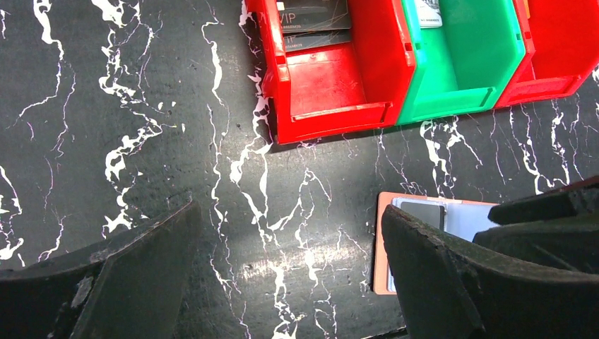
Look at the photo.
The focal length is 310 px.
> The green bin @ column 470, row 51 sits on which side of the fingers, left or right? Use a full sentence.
To center on the green bin @ column 470, row 51, the arm must translate right.
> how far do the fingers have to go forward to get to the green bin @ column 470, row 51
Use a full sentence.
Looking down the gripper's axis, the fingertips are behind the green bin @ column 470, row 51 by 22.4 centimetres.
